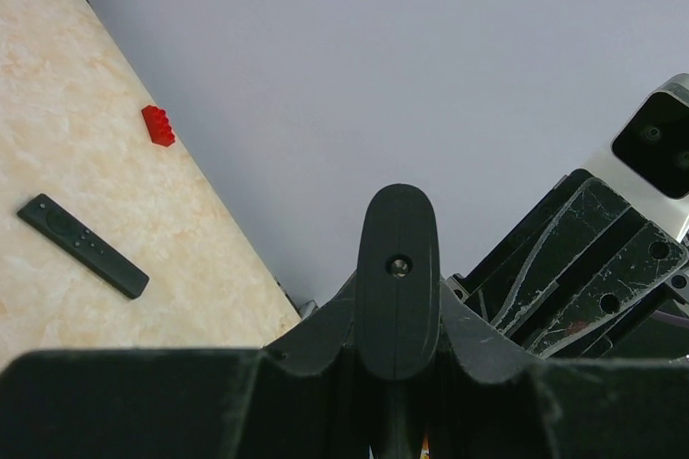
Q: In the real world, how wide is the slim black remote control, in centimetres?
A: It's about 3.6 cm across.
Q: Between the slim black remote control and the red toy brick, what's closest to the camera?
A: Closer: the slim black remote control
